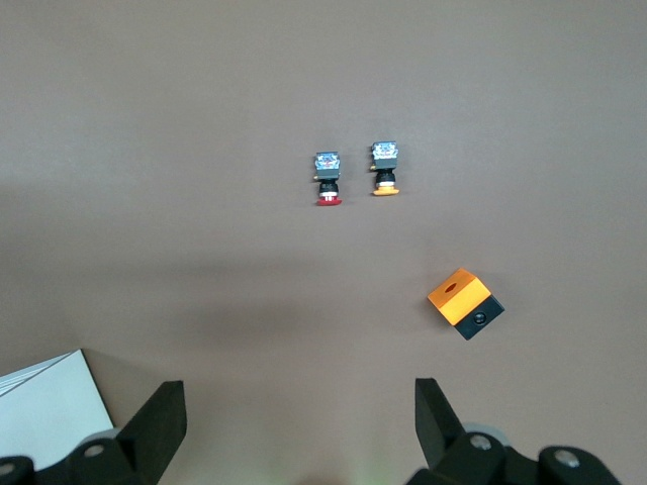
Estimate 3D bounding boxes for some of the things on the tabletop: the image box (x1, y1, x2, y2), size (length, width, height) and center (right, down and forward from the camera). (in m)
orange and black block: [428, 268, 504, 340], [0.074, 0.071, 0.074], [0.209, 0.088, 0.590] m

